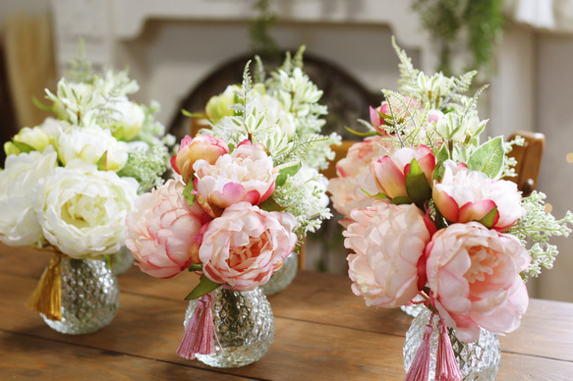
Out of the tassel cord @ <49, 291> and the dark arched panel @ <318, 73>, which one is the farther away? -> The dark arched panel lies farther out.
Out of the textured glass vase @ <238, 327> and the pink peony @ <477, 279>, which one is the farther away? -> The textured glass vase lies farther out.
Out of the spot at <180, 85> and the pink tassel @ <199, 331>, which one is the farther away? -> The spot at <180, 85> lies farther out.
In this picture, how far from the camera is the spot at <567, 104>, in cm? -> 204.3 cm.
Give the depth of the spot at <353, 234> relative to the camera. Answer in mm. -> I'd say 903 mm.
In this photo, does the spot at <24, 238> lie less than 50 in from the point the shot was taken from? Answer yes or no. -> Yes
